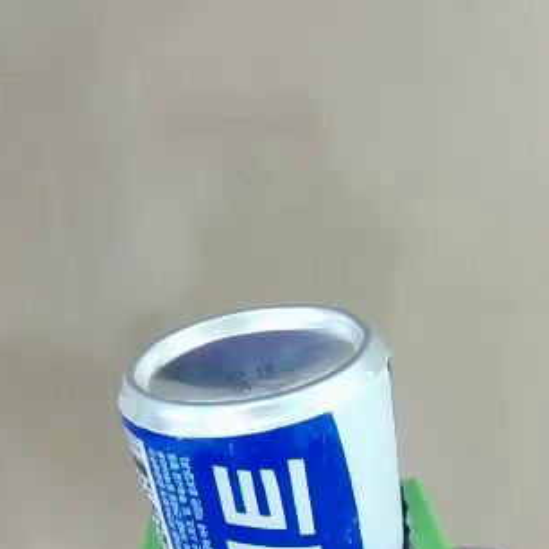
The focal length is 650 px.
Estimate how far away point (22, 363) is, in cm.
36.7
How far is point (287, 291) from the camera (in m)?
0.371
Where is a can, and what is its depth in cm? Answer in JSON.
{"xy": [277, 540], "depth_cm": 10.7}
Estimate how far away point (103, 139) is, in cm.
34.6
